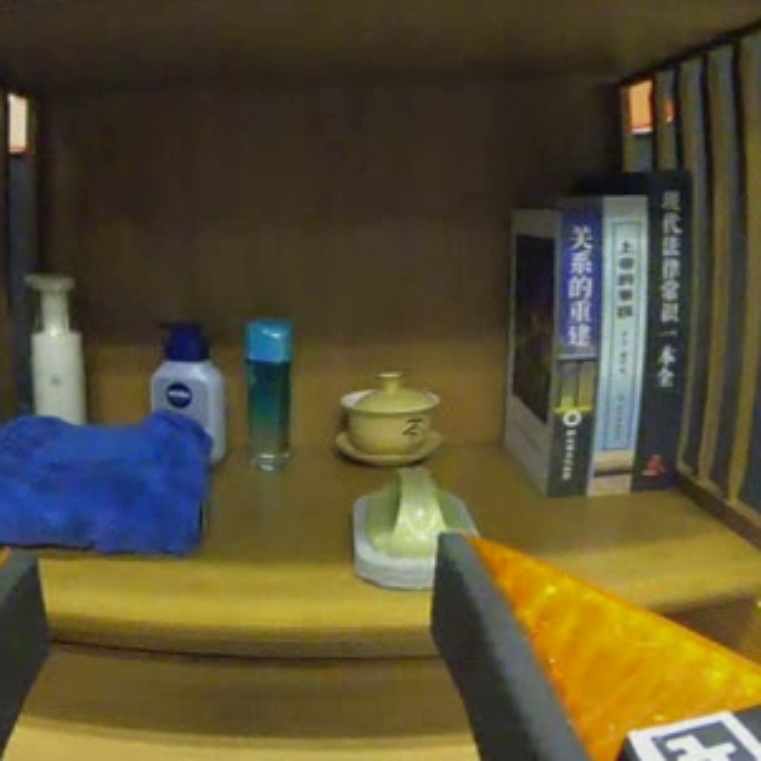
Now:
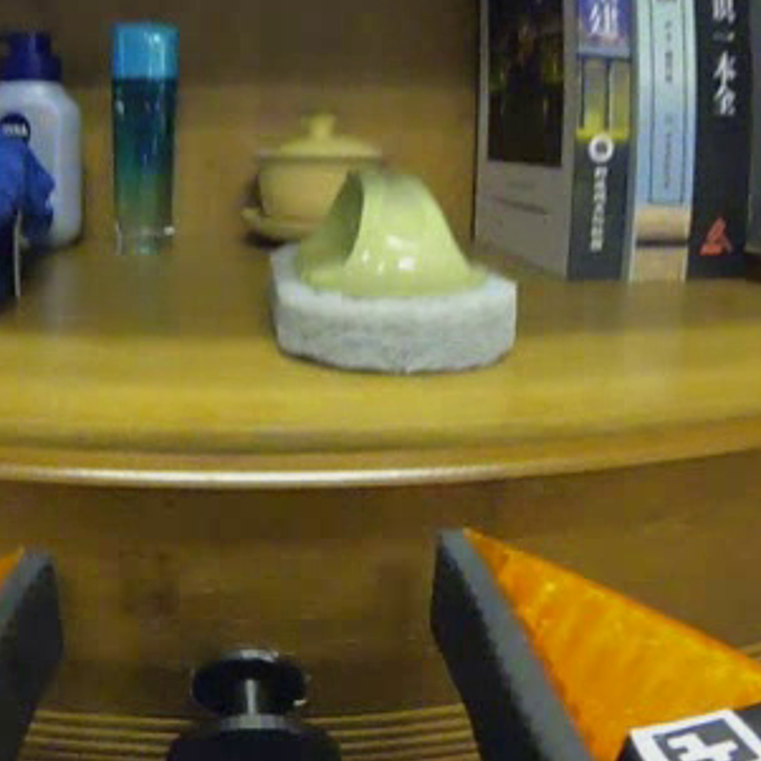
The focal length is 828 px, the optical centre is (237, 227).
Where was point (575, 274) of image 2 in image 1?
[553, 493]
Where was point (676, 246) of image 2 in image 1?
[623, 474]
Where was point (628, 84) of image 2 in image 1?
[593, 376]
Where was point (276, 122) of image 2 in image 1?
[360, 371]
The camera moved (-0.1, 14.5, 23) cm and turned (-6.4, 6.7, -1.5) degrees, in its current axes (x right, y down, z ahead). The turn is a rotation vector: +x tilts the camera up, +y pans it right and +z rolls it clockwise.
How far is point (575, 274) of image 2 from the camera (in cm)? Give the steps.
In image 1: (553, 493)
Lens distortion: too large to triangulate
Depth by eye ≈ 38.5 cm
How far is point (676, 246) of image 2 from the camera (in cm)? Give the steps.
In image 1: (623, 474)
Lens distortion: too large to triangulate
Depth by eye ≈ 37.6 cm
